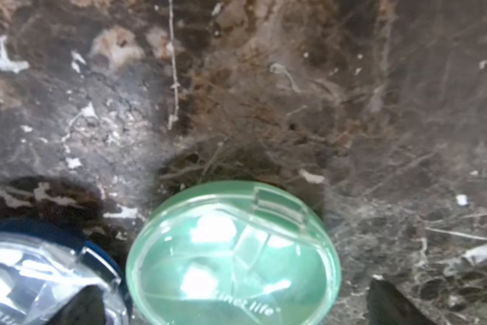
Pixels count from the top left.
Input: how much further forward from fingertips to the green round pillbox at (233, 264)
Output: 1.3 cm.
